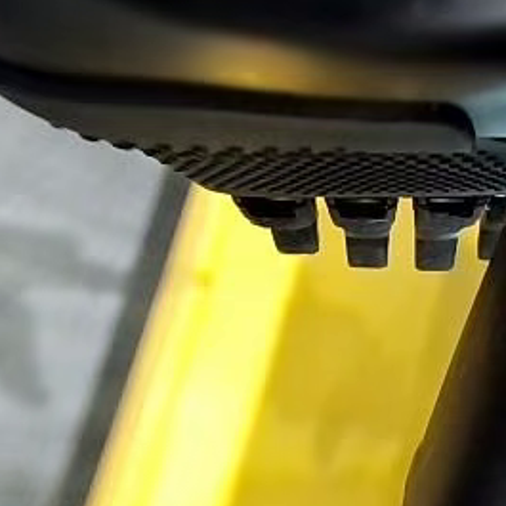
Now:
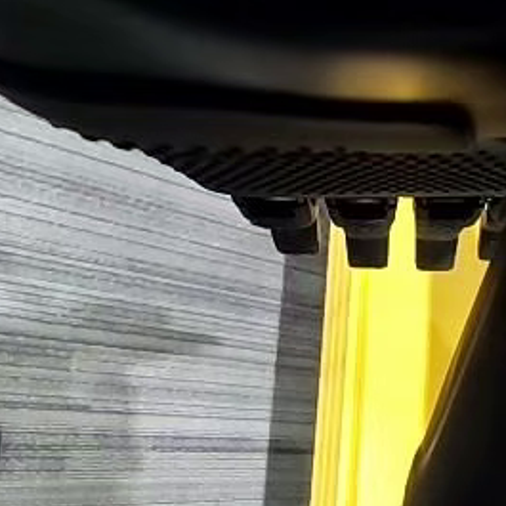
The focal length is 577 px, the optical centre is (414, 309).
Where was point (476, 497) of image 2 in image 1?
on the gripper
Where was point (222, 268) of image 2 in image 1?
hidden
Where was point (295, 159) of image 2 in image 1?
on the gripper
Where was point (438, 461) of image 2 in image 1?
on the gripper
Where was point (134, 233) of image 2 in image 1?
out of view
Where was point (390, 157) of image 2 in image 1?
on the gripper
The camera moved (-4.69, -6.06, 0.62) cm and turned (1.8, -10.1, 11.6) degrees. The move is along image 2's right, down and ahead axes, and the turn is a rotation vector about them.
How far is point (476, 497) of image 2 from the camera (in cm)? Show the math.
Same point in image 1: it moves with the camera, so can't triangulate
Depth by eye ≈ 7.1 cm
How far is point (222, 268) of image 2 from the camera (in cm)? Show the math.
Same point in image 1: hidden, so can't triangulate
Depth by eye ≈ 63.0 cm
